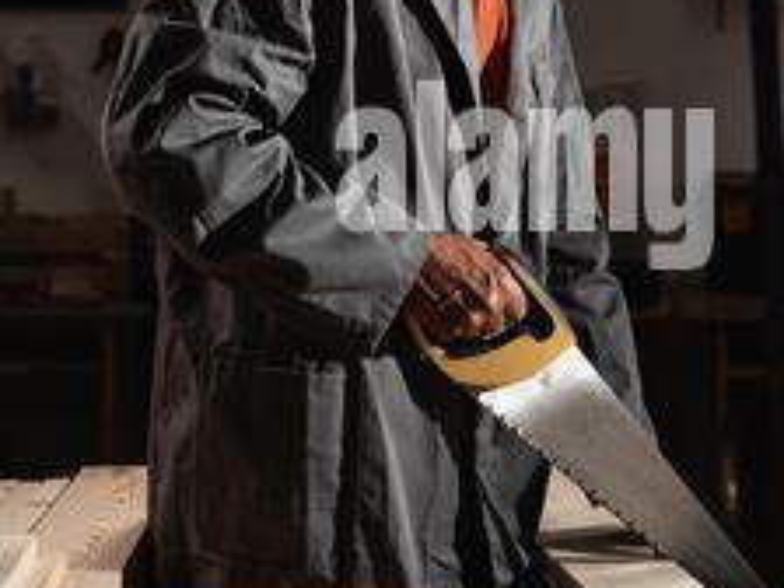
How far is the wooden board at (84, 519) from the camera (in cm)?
253.5
